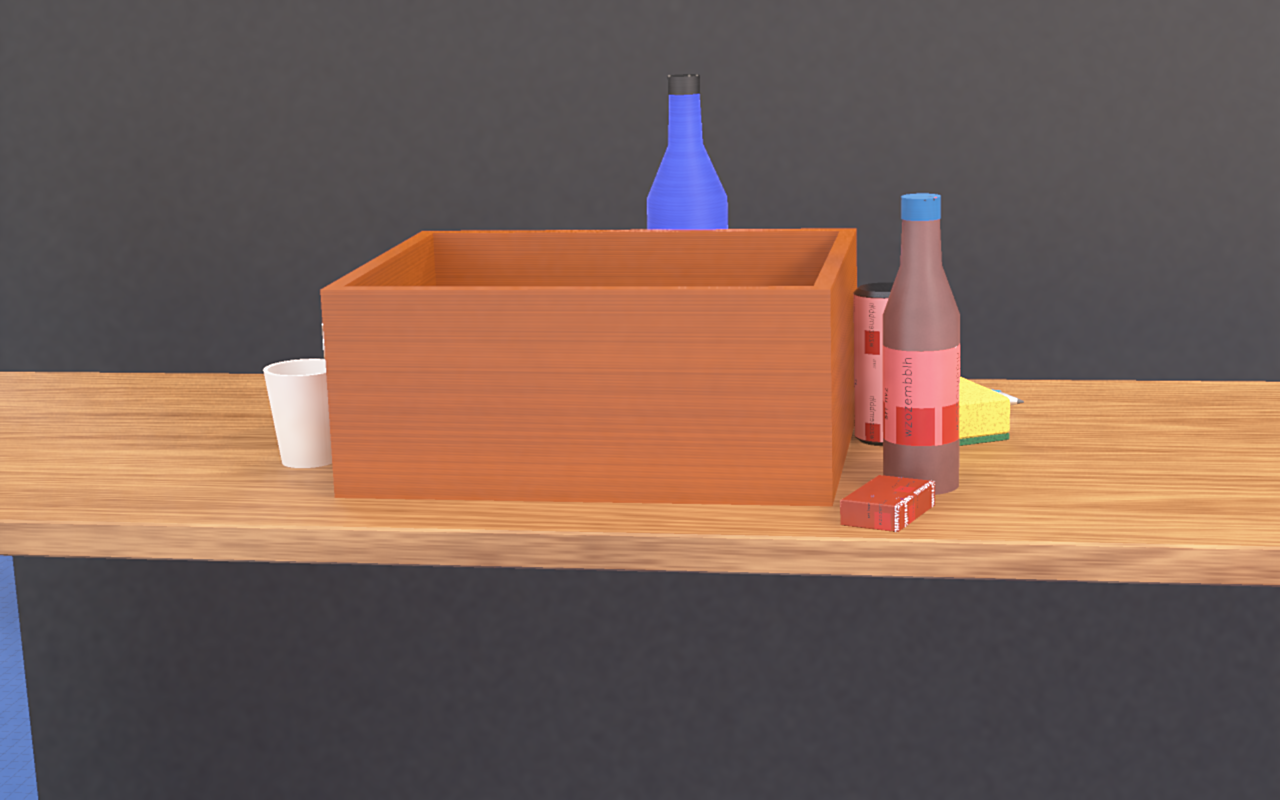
depth of the box at pixel column 887, row 503
In cm, please.
about 152 cm

Out of point column 1175, row 6 and the cup at pixel column 300, row 411, which is closer in?
the cup at pixel column 300, row 411

Work out how far the bottle at pixel column 921, row 356 is from the box at pixel column 887, row 503. In cm, please.
about 13 cm

What distance separates the bottle at pixel column 921, row 356 from the camera (cm)?
about 159 cm

Need the closer of point column 987, row 240 and point column 353, row 438 to the camera.
point column 353, row 438

